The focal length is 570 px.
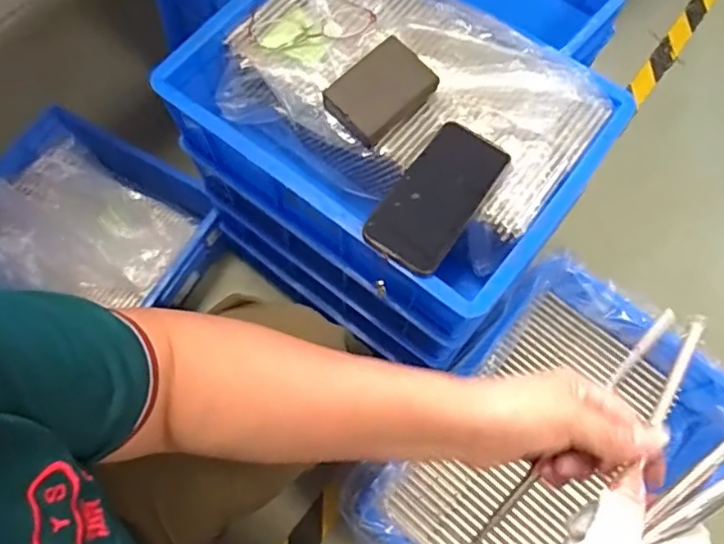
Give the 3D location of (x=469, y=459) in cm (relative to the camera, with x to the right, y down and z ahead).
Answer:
(7.0, 12.1, 37.1)

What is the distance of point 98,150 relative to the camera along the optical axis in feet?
2.922

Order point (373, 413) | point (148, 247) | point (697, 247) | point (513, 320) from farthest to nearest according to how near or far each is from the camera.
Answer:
point (697, 247) → point (148, 247) → point (513, 320) → point (373, 413)

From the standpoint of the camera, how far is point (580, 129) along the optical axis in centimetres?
57.5

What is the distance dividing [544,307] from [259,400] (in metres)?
0.496

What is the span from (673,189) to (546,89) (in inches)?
22.43

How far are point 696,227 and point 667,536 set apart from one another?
32.18 inches

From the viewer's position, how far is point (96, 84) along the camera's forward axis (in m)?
1.180

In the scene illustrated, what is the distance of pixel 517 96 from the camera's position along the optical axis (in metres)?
0.591

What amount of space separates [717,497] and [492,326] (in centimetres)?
38.5

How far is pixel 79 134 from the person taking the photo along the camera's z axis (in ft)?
2.937

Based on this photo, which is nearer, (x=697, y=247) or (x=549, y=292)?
(x=549, y=292)

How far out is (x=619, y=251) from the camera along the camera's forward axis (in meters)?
0.968

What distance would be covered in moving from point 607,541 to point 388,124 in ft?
1.319

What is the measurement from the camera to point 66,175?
83.1cm

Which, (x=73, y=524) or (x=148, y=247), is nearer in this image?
(x=73, y=524)

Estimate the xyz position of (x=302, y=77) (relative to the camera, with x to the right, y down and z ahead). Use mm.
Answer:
(-62, -203, 599)

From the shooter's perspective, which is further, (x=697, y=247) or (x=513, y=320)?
(x=697, y=247)

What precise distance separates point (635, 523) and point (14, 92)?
1287 millimetres

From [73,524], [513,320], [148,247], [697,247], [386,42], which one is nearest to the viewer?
[73,524]

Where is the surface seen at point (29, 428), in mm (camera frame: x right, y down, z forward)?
(-131, 62, 227)

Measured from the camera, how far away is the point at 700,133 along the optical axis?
104.6 cm

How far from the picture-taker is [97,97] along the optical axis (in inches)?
47.09
